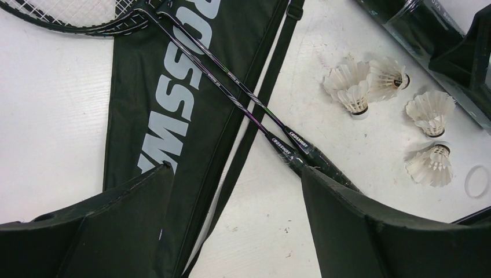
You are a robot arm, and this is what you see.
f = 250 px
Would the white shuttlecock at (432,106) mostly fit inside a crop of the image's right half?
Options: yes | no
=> yes
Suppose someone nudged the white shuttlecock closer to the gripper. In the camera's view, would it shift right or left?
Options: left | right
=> left
